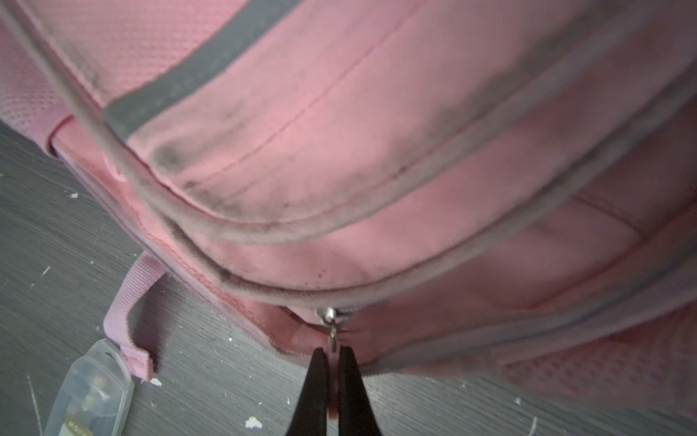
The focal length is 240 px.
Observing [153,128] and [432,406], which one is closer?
[153,128]

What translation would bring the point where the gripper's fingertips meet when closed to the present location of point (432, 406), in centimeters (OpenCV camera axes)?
(5.5, 4.5, 3.8)

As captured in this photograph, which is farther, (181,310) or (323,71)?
(181,310)

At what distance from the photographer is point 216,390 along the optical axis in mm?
156

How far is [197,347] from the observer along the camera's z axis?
15.9 centimetres

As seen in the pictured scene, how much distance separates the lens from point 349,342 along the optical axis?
0.106 metres

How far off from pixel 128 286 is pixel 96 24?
14.8cm

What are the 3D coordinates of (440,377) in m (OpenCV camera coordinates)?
(0.055, 0.076, 0.126)

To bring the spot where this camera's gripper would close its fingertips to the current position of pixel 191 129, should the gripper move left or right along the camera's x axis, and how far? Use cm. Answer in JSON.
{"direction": "left", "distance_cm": 3.5}

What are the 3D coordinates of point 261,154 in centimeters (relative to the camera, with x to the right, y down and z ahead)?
(-1.9, -1.5, 6.2)

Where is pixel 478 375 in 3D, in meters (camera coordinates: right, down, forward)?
(0.076, 0.076, 0.127)

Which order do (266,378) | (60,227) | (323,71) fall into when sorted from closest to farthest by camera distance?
(323,71)
(266,378)
(60,227)

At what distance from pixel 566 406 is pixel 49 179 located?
353 millimetres

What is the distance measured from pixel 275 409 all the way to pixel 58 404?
145 mm

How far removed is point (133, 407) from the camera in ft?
0.552

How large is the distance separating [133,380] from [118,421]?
0.073 feet

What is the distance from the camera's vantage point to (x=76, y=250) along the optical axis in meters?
0.177

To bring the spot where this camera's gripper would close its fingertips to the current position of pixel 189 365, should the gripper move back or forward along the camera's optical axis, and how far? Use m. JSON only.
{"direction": "forward", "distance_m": 0.066}

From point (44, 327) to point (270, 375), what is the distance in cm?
18.1

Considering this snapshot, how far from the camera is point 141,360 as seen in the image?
6.47 inches

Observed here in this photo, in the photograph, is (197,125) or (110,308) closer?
(197,125)

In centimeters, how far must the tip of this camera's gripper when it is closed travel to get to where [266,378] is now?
8.0

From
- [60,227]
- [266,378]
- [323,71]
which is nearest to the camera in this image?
[323,71]

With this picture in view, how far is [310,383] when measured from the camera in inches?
2.89

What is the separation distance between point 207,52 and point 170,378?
0.189 meters

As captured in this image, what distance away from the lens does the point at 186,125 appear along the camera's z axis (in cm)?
6.2

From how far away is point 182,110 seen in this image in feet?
0.201
